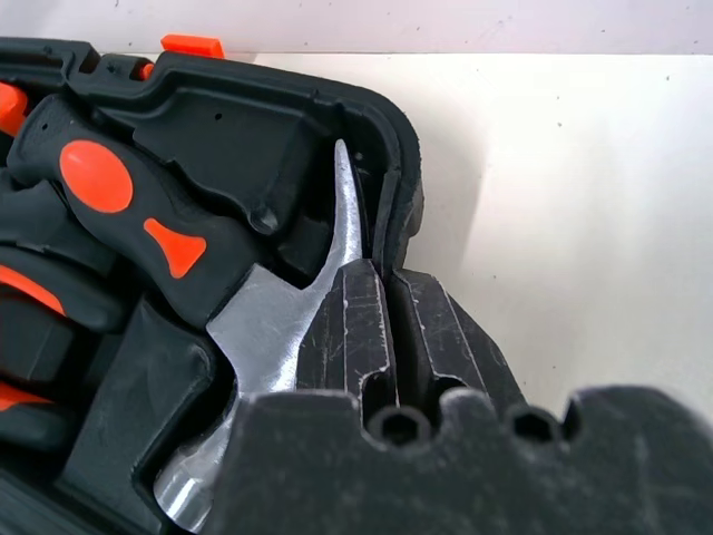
| nearest pick (the hammer located at (292, 317), the point at (87, 139)) | hammer located at (292, 317) |
| range the small orange latch located at (192, 44) to the point at (193, 127) (centimetres) | 5.0 |
| the small orange latch located at (192, 44) depth estimate (centimetres) | 17.1 |
| depth reading for the point at (661, 359) (centimetres) | 10.7 |
| the point at (372, 153) distance to camera (centimetres) | 12.1 |
| farther from camera (the point at (176, 108) vs the point at (68, 436)) | point at (176, 108) |
| the point at (193, 127)/the point at (644, 268) closer to camera | point at (644, 268) |
| Distance (the hammer located at (292, 317), the point at (68, 436)) (centimetres) | 8.2 |
